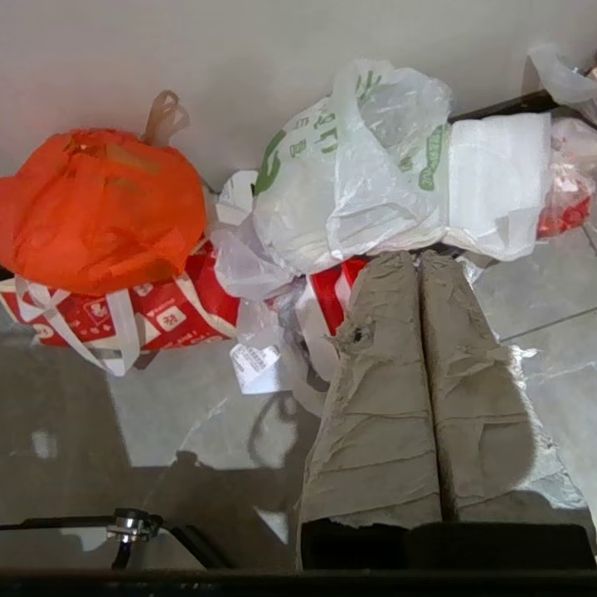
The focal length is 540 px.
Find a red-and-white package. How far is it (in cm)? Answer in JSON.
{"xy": [110, 319], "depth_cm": 65.3}
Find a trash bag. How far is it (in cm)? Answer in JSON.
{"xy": [350, 177], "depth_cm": 60.6}
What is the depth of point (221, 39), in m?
0.621
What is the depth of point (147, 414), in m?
0.791
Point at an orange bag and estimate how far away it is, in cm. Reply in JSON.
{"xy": [88, 208], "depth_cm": 57.6}
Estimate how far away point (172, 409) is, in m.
0.790
